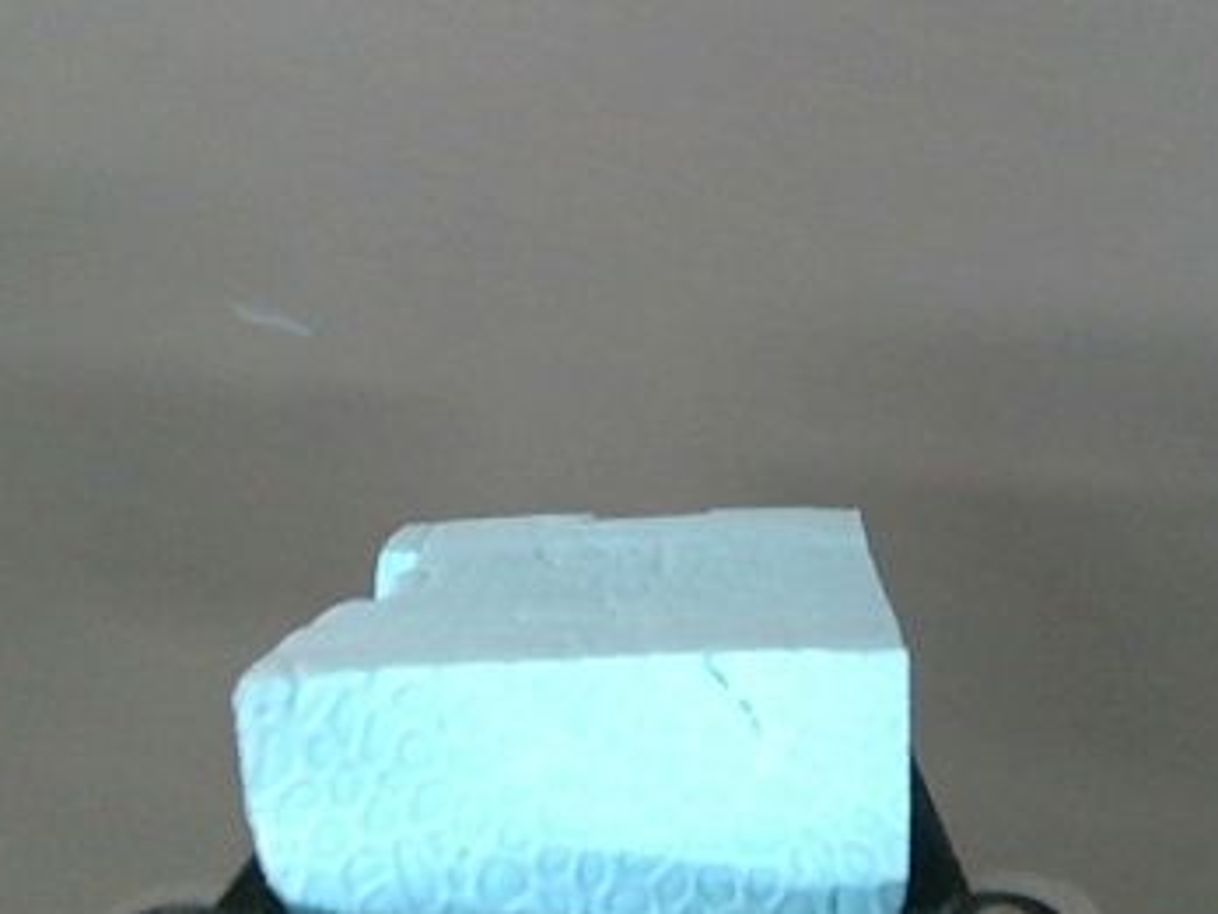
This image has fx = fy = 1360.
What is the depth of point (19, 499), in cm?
35.7
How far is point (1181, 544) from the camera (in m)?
0.34
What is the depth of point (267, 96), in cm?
32.9
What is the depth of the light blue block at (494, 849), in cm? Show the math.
Actual span: about 5.9 cm
Opposite edges: (262, 857), (905, 835)
Span in the image = sqrt((905 - 262)^2 + (857 - 835)^2) = 643 px
Distance from the camera = focal length * actual span / span in the image = 1360 * 5.9 / 643 = 12.5 cm
